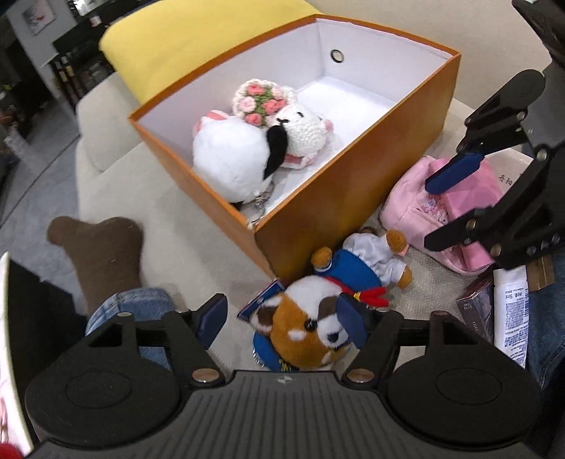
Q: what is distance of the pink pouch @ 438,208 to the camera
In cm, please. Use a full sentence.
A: The pink pouch @ 438,208 has a depth from the camera of 21.6 cm.
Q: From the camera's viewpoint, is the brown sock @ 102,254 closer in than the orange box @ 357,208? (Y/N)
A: N
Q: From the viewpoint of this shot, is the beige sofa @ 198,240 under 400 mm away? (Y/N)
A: Y
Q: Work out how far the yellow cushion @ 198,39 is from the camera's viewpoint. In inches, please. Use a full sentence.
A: The range from the camera to the yellow cushion @ 198,39 is 14.1 in.
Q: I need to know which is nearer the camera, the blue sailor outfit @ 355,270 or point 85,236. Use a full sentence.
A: Of point 85,236 and the blue sailor outfit @ 355,270, the one nearer the lens is the blue sailor outfit @ 355,270.
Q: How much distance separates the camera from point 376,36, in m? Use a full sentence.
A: The range from the camera to point 376,36 is 0.259 m.
